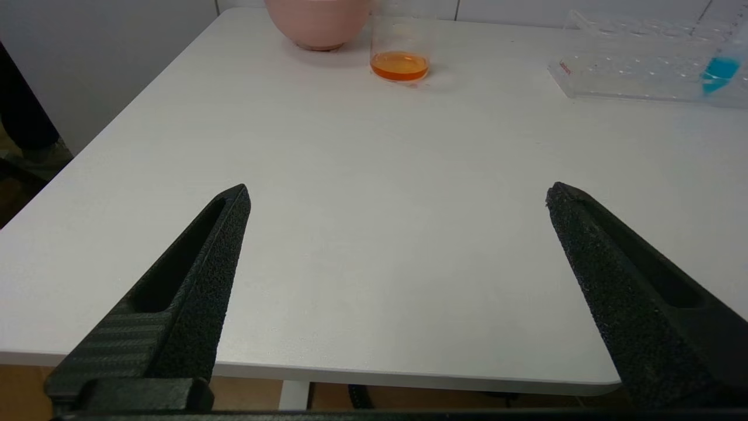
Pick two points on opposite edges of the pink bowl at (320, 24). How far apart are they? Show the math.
Physical span ≈ 11.1 cm
Edge pixels: (276, 25), (363, 25)
Span in pixels = 363 − 276 = 87 px
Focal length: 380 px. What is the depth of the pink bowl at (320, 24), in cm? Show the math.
Distance = focal length × physical span / span in pixels = 380 × 11.1 / 87 = 48.5 cm
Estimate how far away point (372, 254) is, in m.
0.268
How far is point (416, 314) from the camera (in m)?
0.235
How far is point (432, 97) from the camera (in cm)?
42.6
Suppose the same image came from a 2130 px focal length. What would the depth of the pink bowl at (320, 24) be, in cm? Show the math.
Distance = focal length × physical span / span in pixels = 2130 × 11.1 / 87 = 271.8 cm
